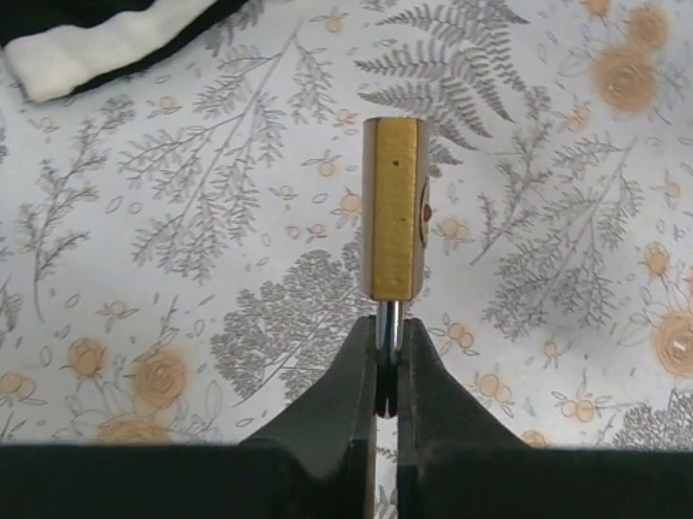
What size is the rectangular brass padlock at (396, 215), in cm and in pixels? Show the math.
Physical span ≈ 3.1 cm
Edge pixels: (396, 118), (396, 301)
Apparent span = 301 - 118 = 183 px
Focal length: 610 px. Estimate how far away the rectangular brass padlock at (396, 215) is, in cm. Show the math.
Distance = focal length · physical span / apparent span = 610 · 3.1 / 183 = 10.3 cm
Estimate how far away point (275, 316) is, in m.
0.34
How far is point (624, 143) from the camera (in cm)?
38.6
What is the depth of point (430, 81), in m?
0.37
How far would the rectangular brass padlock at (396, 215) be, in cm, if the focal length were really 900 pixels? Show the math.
Distance = focal length · physical span / apparent span = 900 · 3.1 / 183 = 15.2 cm
